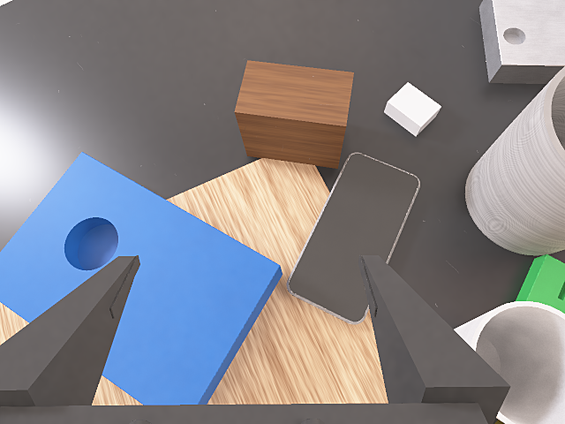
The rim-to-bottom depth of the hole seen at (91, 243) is 2.0 cm.
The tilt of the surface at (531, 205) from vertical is 1 degree.
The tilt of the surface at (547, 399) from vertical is 7 degrees.
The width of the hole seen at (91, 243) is 4.5 cm.
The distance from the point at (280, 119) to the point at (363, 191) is 10.5 cm.
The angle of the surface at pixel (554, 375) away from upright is 7 degrees.
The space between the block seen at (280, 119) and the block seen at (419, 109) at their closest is 4.2 cm.
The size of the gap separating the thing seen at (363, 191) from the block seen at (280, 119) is 0.4 cm.
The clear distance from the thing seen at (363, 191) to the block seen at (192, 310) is 0.7 cm.
